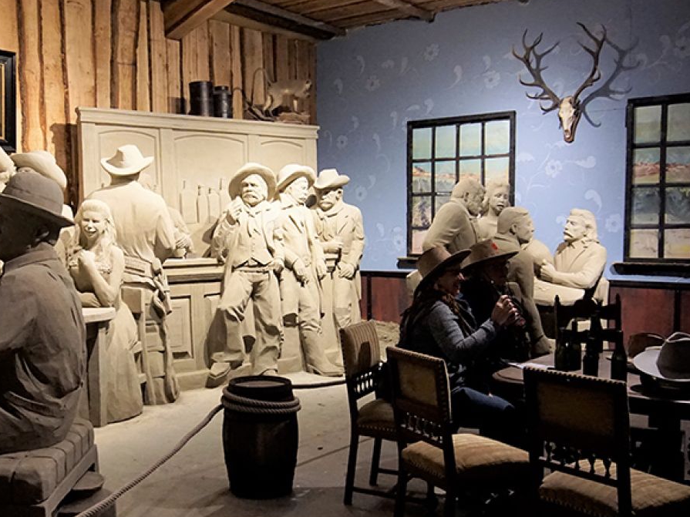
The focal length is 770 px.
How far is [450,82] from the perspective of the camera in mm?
9696

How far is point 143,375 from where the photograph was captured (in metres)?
6.42

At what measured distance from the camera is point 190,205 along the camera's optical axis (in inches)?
323

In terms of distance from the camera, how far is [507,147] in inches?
369

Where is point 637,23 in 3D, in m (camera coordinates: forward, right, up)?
(8.56, 3.05, 2.47)

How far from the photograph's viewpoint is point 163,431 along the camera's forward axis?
5.70m

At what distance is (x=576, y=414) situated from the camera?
308 centimetres

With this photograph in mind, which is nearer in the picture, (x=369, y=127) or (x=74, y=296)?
(x=74, y=296)

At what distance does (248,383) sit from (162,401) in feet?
7.85

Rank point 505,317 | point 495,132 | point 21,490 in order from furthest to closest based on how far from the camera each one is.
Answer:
point 495,132 > point 505,317 > point 21,490

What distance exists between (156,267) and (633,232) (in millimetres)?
5117

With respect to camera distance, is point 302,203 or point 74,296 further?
point 302,203

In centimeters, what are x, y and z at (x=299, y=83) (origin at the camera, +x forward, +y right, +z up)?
(969, -58, 219)

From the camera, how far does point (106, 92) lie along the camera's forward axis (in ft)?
26.0

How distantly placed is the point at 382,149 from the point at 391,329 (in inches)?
92.5

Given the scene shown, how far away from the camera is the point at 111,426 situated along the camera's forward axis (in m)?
5.76

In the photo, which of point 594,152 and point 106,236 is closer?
point 106,236

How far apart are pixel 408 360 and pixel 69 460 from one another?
1.56m

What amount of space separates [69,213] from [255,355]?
2.54 meters

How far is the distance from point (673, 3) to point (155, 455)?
22.6 feet

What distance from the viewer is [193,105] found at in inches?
333

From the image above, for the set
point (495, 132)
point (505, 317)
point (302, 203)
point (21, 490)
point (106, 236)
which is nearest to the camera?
point (21, 490)

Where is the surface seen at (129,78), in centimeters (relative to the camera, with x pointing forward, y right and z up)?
(815, -232, 195)
